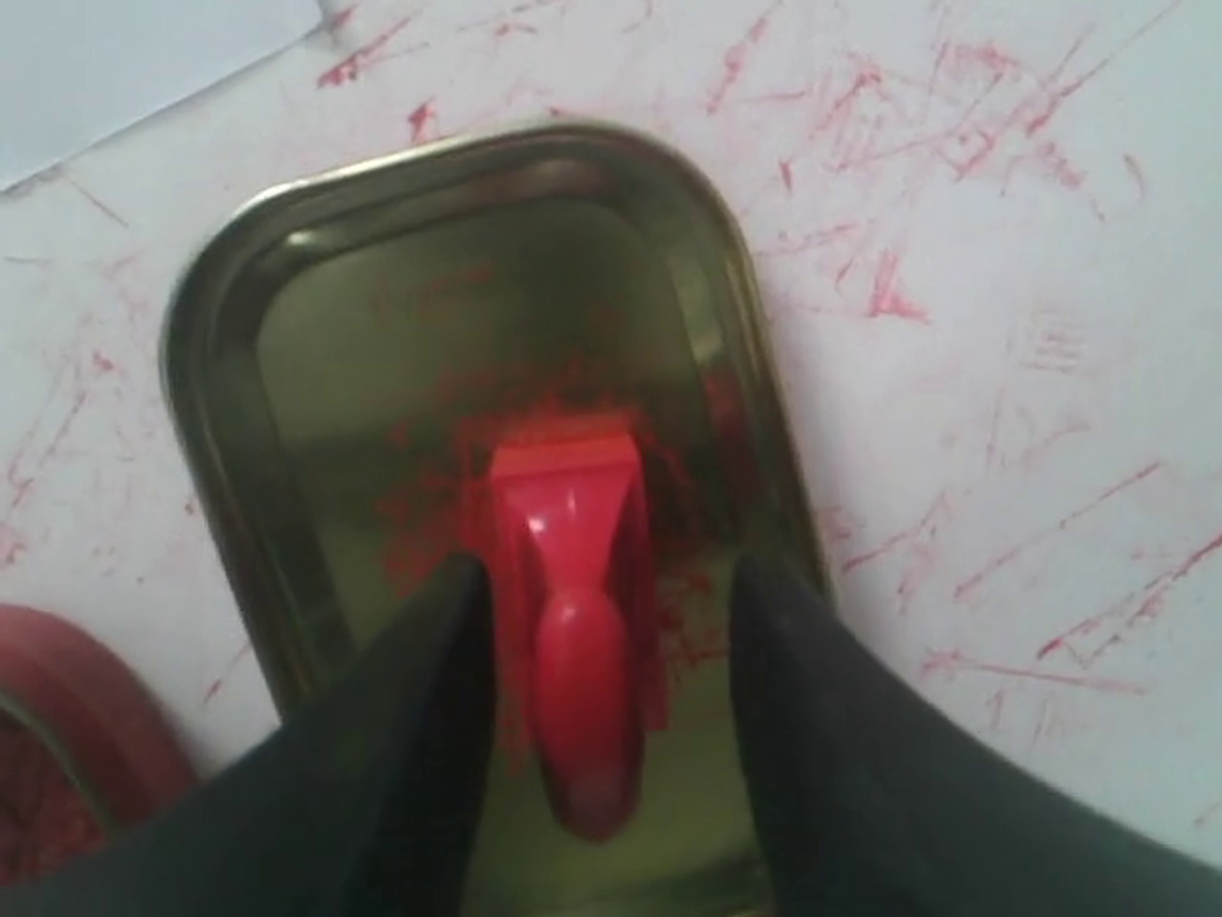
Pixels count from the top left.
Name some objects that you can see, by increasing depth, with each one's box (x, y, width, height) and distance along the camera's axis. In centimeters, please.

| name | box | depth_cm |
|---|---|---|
| red bowl | [0, 604, 197, 229] | 13.8 |
| metal tray | [162, 122, 659, 795] | 14.1 |

